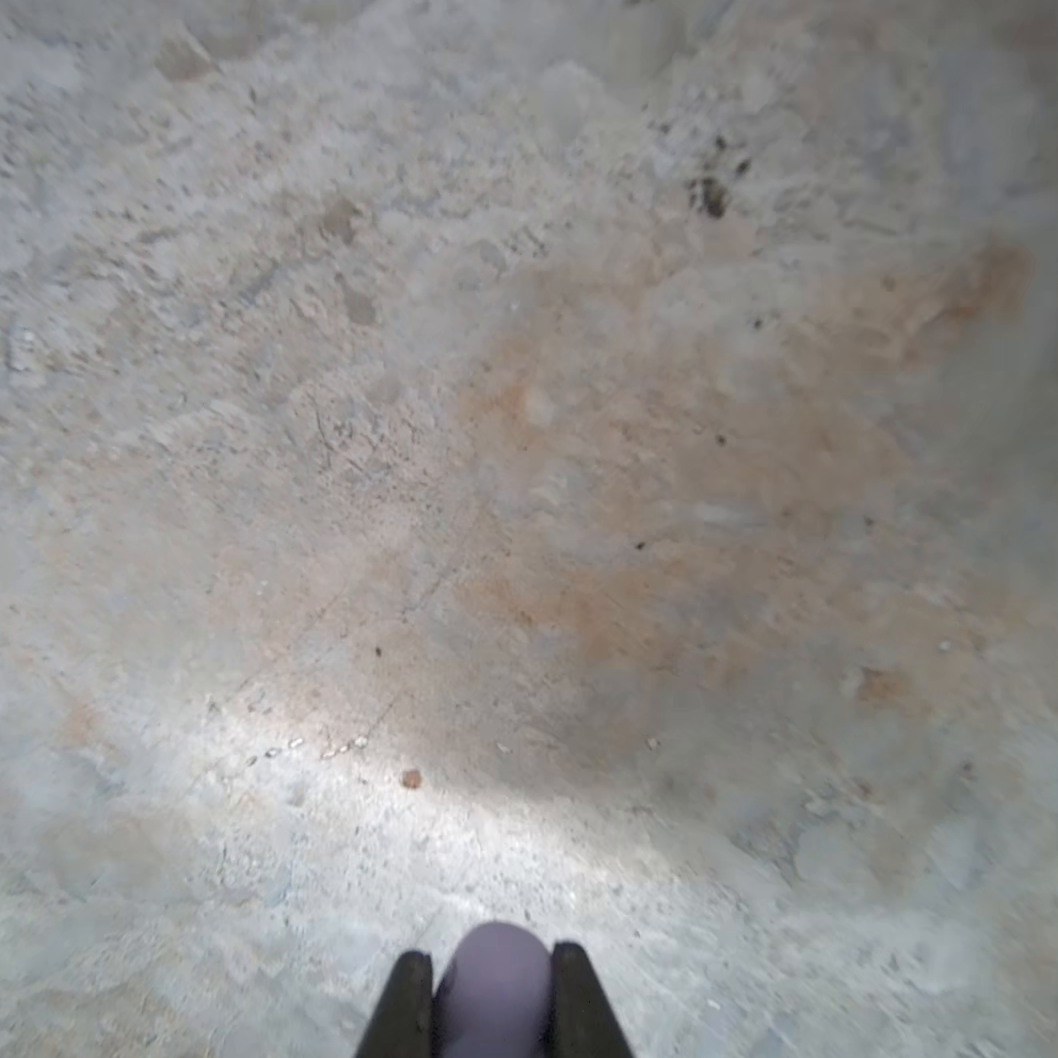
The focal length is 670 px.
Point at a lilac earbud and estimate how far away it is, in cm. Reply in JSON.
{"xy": [495, 986], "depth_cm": 8.2}
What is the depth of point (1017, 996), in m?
0.13
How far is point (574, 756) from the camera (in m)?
0.13
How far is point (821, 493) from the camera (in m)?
0.12
